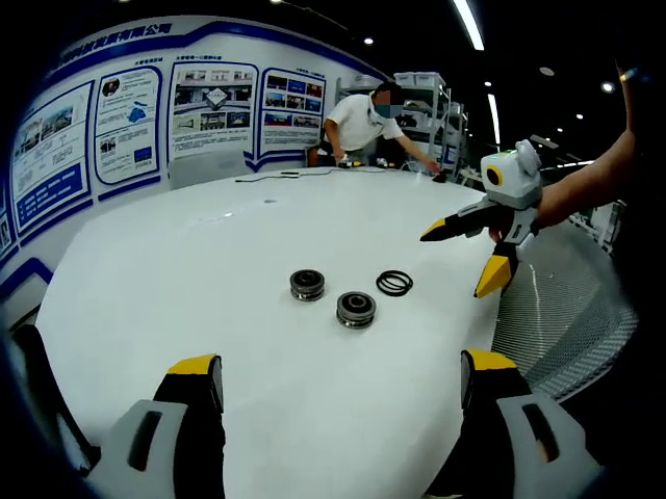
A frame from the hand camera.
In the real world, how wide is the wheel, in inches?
1.5

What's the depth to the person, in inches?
53.9

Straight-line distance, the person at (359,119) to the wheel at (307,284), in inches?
60.0

